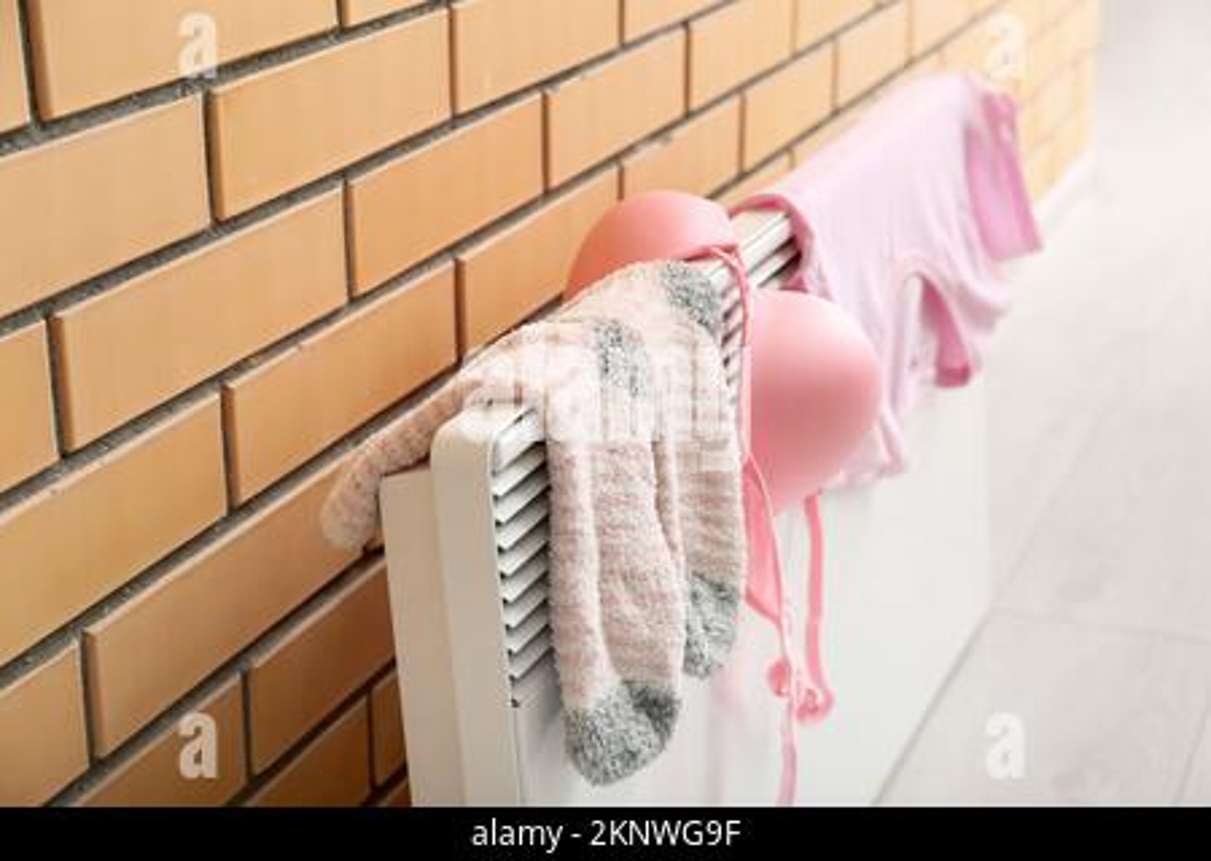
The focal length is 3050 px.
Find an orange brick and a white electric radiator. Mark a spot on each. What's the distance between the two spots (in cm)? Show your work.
Orange brick: pixel (208, 612), depth: about 188.5 cm
White electric radiator: pixel (730, 714), depth: about 216.3 cm
Difference in the image plane: about 34.6 cm
Depth difference = 216.3 - 188.5 = 27.8 cm
Straight-line distance = sqrt(difference in the image plane^2 + depth difference^2) = sqrt(34.6^2 + 27.8^2) = 44.4 cm
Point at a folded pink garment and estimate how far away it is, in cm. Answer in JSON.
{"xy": [916, 240], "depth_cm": 232.2}
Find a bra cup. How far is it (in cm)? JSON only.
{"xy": [808, 394], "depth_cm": 198.9}
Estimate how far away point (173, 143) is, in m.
1.772
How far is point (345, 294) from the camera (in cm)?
195.4
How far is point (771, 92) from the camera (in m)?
2.513
